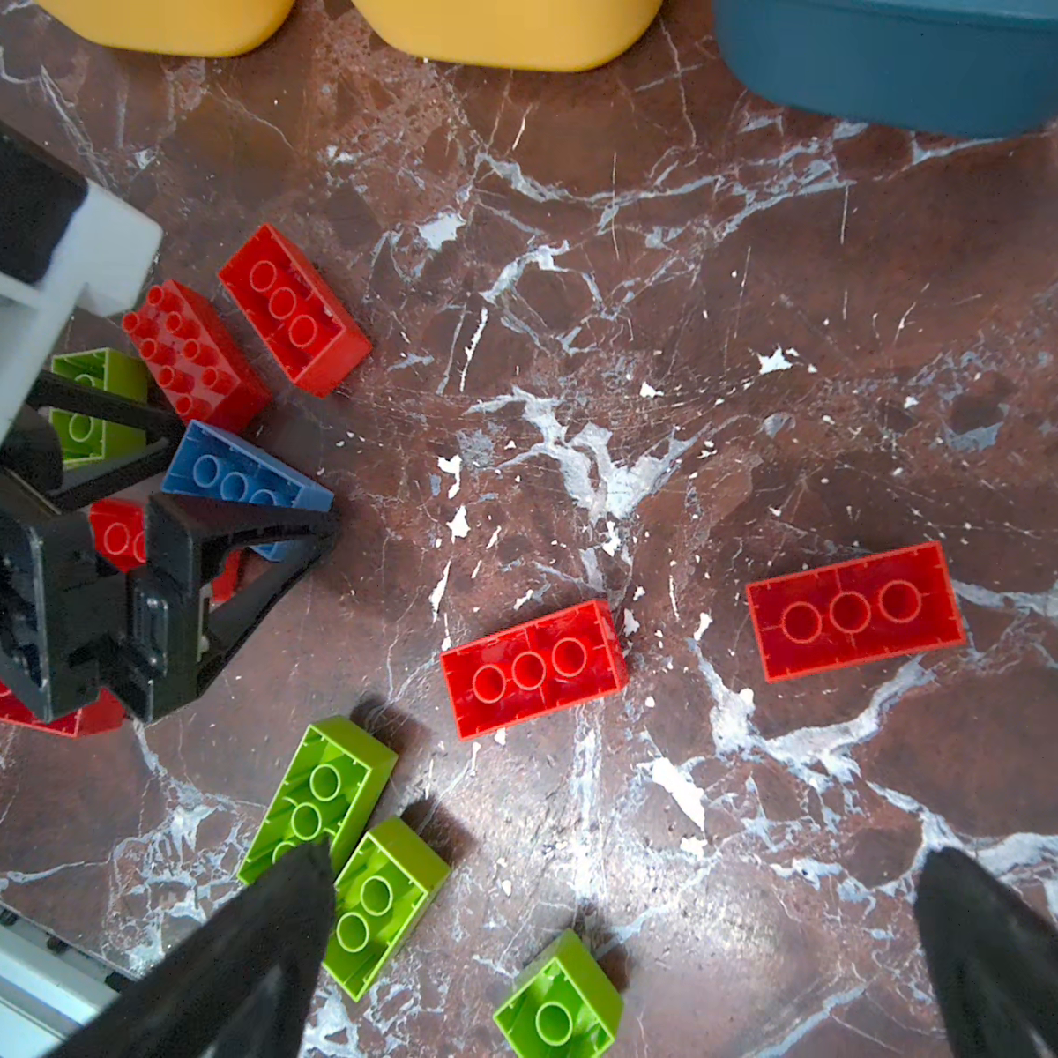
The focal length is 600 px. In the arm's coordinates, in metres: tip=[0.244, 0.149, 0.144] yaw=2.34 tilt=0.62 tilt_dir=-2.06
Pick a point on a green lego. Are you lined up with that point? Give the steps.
Green lego: at (341, 765)
Spot straight below the gripper: (687, 717)
Error right in the image ≈ -0.133 m
Error up in the image ≈ -0.018 m
Image right, in the arm's axes = (cos(yaw), sin(yaw)) = (cos(2.34), sin(2.34)) = (-0.696, 0.718)
Image up, in the arm's axes = (-sin(yaw), cos(yaw)) = (-0.718, -0.696)
Move = error right * image right + error up * image up = -0.133 * (-0.696, 0.718) + (-0.018) * (-0.718, -0.696) = (0.105, -0.083) m
Goal = tip + move = (0.244, 0.149) + (0.105, -0.083) = (0.349, 0.066) m
Distance to move = sqrt(0.105^2 + (-0.083)^2) = 0.134 m
Lined up (within 0.02 m)? 0.134 >= 0.02, so no
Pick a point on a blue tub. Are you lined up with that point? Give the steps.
Blue tub: at (958, 68)
Spot straight below the gripper: (687, 717)
Error right in the image ≈ 0.094 m
Error up in the image ≈ 0.196 m
Image right, in the arm's axes = (cos(yaw), sin(yaw)) = (cos(2.34), sin(2.34)) = (-0.696, 0.718)
Image up, in the arm's axes = (-sin(yaw), cos(yaw)) = (-0.718, -0.696)
Move = error right * image right + error up * image up = 0.094 * (-0.696, 0.718) + 0.196 * (-0.718, -0.696) = (-0.206, -0.069) m
Goal = tip + move = (0.244, 0.149) + (-0.206, -0.069) = (0.038, 0.080) m
Distance to move = sqrt((-0.206)^2 + (-0.069)^2) = 0.217 m
Lined up (within 0.02 m)? 0.217 >= 0.02, so no
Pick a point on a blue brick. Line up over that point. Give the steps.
Blue brick: at (218, 468)
Spot straight below the gripper: (687, 717)
Error right in the image ≈ -0.192 m
Error up in the image ≈ 0.094 m
Image right, in the arm's axes = (cos(yaw), sin(yaw)) = (cos(2.34), sin(2.34)) = (-0.696, 0.718)
Image up, in the arm's axes = (-sin(yaw), cos(yaw)) = (-0.718, -0.696)
Move = error right * image right + error up * image up = -0.192 * (-0.696, 0.718) + 0.094 * (-0.718, -0.696) = (0.066, -0.203) m
Goal = tip + move = (0.244, 0.149) + (0.066, -0.203) = (0.310, -0.054) m
Distance to move = sqrt(0.066^2 + (-0.203)^2) = 0.213 m
Already lined up (within 0.02 m)? 0.213 >= 0.02, so no
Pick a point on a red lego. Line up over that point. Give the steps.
Red lego: at (876, 607)
Spot straight below the gripper: (687, 717)
Error right in the image ≈ 0.067 m
Error up in the image ≈ 0.039 m
Image right, in the arm's axes = (cos(yaw), sin(yaw)) = (cos(2.34), sin(2.34)) = (-0.696, 0.718)
Image up, in the arm's axes = (-sin(yaw), cos(yaw)) = (-0.718, -0.696)
Move = error right * image right + error up * image up = 0.067 * (-0.696, 0.718) + 0.039 * (-0.718, -0.696) = (-0.075, 0.021) m
Goal = tip + move = (0.244, 0.149) + (-0.075, 0.021) = (0.169, 0.170) m
Distance to move = sqrt((-0.075)^2 + 0.021^2) = 0.078 m
Already lined up (within 0.02 m)? 0.078 >= 0.02, so no
